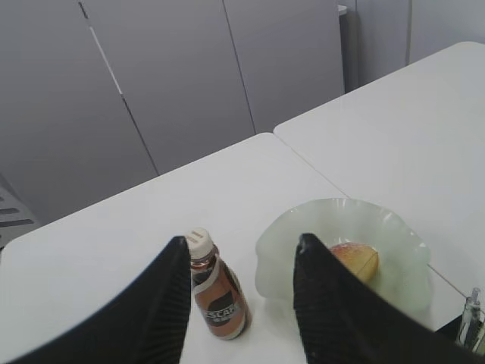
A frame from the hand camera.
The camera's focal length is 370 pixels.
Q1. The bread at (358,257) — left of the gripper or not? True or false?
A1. False

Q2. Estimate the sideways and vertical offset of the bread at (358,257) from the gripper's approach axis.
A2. Right 15.2 cm, down 22.3 cm

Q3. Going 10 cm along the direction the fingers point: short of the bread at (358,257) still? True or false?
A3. True

